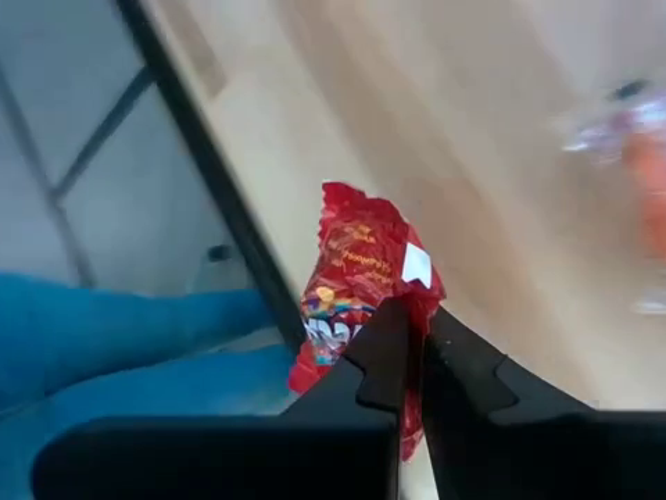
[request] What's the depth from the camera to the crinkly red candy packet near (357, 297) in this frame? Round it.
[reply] 0.12 m
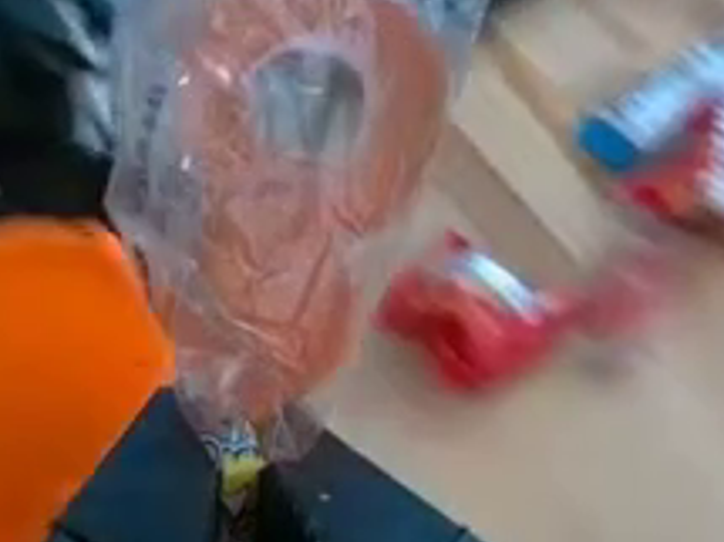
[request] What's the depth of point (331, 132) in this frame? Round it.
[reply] 0.09 m
